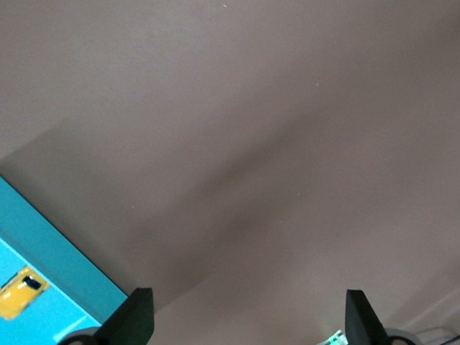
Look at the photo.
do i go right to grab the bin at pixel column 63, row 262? no
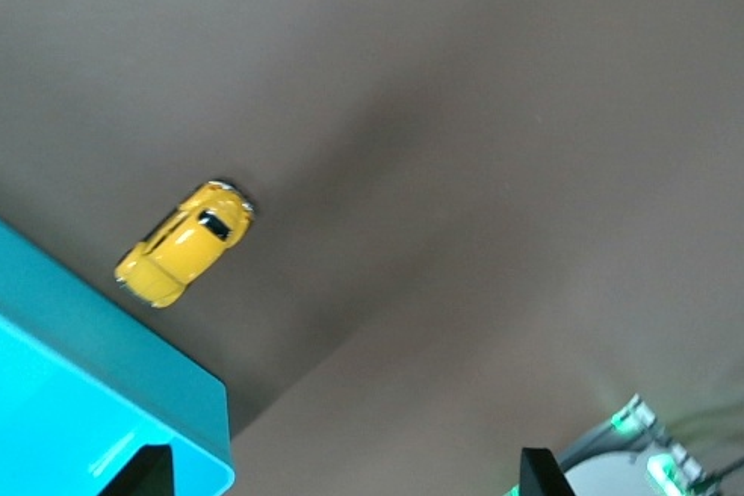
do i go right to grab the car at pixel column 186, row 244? no
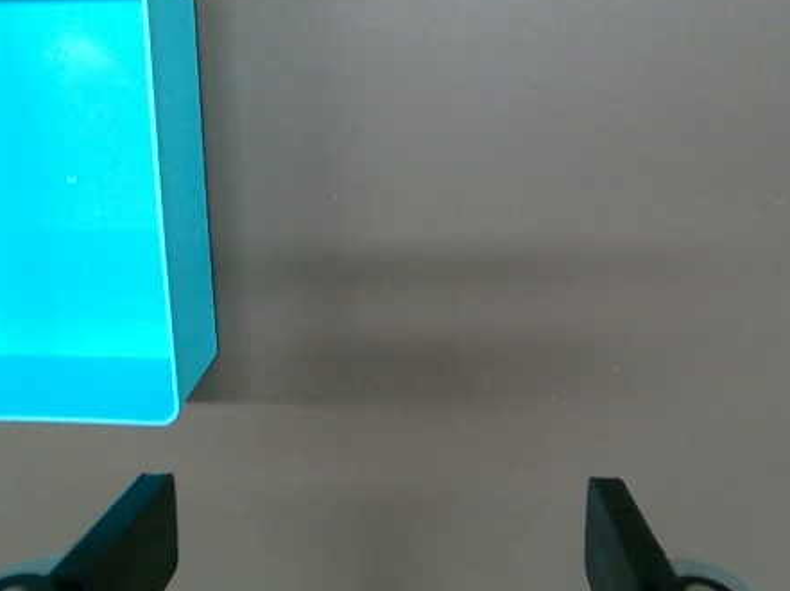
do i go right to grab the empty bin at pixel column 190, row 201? no
